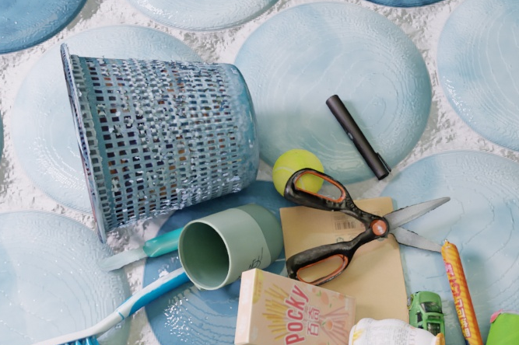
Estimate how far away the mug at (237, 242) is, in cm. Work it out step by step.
Endpoints: (181, 263), (281, 228)
Actual size: about 12.7 cm
Size in the image = sqrt((281 - 181)^2 + (263 - 228)^2) = 106 px
Focal length: about 710 px
Depth = focal length * actual size / size in the image = 710 * 12.7 / 106 = 85.1 cm
